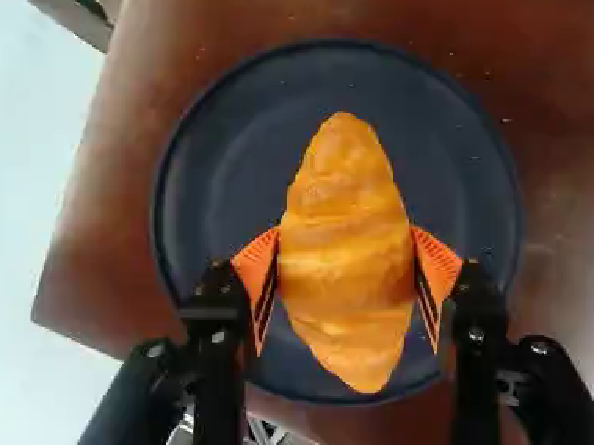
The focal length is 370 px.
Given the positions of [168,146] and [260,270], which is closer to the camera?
[260,270]

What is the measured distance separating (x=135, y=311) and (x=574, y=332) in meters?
0.330

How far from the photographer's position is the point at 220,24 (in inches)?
10.27

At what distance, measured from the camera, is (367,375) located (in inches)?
7.22

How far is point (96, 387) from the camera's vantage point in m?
1.284

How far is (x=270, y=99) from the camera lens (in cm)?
25.7

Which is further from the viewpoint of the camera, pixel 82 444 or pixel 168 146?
pixel 168 146

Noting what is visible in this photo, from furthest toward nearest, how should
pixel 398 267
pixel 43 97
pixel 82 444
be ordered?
pixel 43 97, pixel 398 267, pixel 82 444

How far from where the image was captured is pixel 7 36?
1098 millimetres

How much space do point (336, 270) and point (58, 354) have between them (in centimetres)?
140.6

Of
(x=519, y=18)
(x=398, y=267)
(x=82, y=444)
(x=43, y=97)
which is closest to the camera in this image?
(x=82, y=444)

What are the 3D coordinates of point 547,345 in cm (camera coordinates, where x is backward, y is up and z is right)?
(-11.5, -4.0, 8.0)

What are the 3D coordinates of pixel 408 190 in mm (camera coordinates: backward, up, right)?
(-253, 23, 78)

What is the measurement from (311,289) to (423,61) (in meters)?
0.163

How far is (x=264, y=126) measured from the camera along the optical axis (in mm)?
264

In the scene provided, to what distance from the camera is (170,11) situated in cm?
26.6

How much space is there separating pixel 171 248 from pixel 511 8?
0.289 metres

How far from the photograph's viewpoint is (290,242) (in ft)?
0.533

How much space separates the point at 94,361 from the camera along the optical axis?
126.4 cm

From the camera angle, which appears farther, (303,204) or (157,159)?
(157,159)

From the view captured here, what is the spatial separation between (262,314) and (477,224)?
0.531 feet

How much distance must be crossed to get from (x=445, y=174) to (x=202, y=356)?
19.1 cm

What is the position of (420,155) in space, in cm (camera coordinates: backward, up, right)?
(-24.6, 4.6, 8.6)
